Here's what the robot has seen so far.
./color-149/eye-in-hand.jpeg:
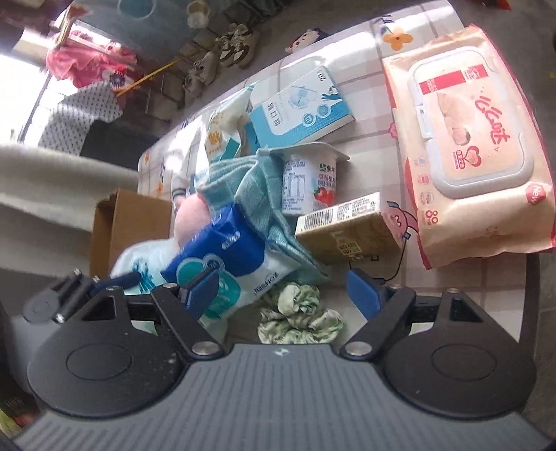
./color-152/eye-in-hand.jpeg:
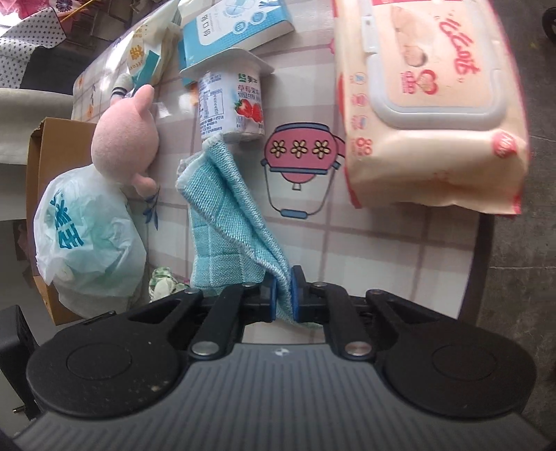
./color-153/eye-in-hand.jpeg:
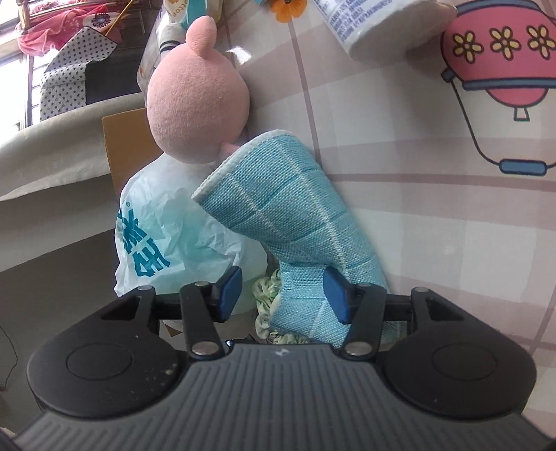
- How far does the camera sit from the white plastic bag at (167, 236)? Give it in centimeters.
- Approximately 18.5 cm.
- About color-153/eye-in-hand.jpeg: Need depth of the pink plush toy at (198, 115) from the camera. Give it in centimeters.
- I'd estimate 15.2 cm.
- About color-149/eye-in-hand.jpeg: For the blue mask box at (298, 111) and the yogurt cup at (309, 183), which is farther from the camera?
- I'd go with the blue mask box.
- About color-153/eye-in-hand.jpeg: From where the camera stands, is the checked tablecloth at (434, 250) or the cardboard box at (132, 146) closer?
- Should be the checked tablecloth.
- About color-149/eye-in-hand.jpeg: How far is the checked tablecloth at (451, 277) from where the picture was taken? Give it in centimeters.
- Depth: 17.7 cm.
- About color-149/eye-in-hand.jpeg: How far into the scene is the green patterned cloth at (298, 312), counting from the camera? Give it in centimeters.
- Around 22.5 cm.
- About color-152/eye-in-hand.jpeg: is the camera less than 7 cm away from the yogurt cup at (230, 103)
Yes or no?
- No
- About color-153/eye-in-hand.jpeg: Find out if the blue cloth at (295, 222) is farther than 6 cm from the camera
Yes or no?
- Yes
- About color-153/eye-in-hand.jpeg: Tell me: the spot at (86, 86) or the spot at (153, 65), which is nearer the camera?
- That's the spot at (153, 65).
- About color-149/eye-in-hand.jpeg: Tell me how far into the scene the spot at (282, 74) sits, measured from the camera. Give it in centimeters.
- Around 33.6 cm.
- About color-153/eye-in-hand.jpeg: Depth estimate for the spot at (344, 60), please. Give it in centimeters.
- Roughly 11.8 cm from the viewpoint.
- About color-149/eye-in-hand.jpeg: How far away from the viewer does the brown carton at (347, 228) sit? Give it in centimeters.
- It's 19.5 cm away.
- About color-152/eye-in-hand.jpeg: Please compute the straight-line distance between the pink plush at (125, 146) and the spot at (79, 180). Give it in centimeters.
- approx 8.7 cm
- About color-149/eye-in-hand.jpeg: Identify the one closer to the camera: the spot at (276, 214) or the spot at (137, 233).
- The spot at (276, 214) is closer.
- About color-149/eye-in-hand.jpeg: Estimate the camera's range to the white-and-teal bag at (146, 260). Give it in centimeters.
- Around 29.1 cm.
